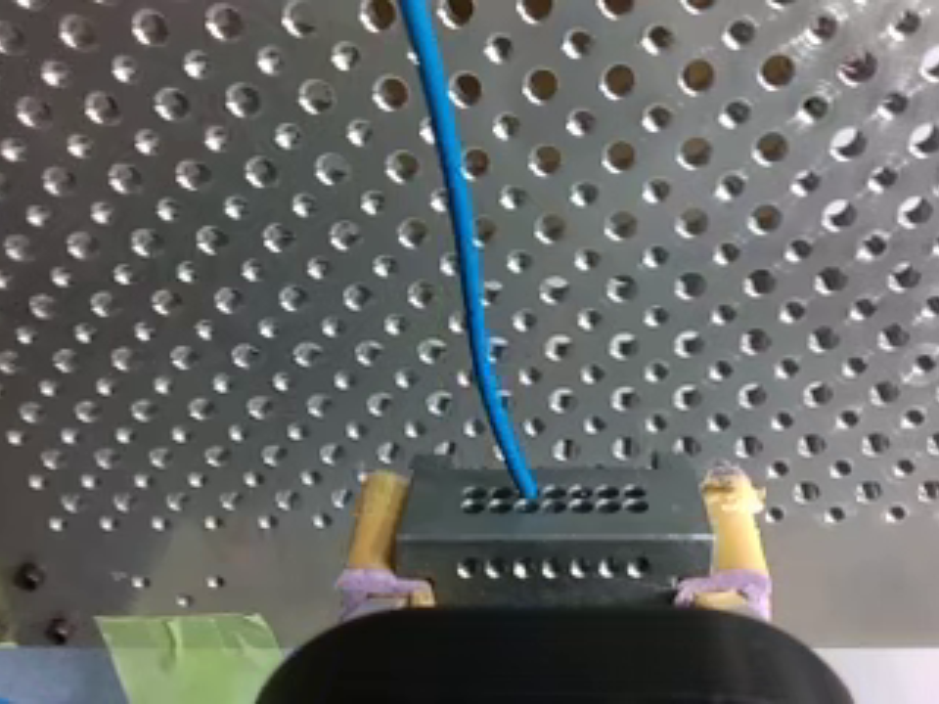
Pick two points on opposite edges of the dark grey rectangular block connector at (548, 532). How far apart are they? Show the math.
Physical size ≈ 3.8 cm
Opposite edges: (397, 532), (708, 532)
Size in the image = 708 − 397 = 311 px
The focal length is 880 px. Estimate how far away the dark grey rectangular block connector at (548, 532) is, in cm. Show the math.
Distance from the camera = focal length × physical size / size in the image = 880 × 3.8 / 311 = 10.8 cm
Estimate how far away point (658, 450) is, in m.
0.289
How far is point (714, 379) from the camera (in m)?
0.275
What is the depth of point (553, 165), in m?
0.244
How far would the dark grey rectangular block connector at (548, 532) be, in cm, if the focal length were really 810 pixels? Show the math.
Distance from the camera = focal length × physical size / size in the image = 810 × 3.8 / 311 = 9.9 cm
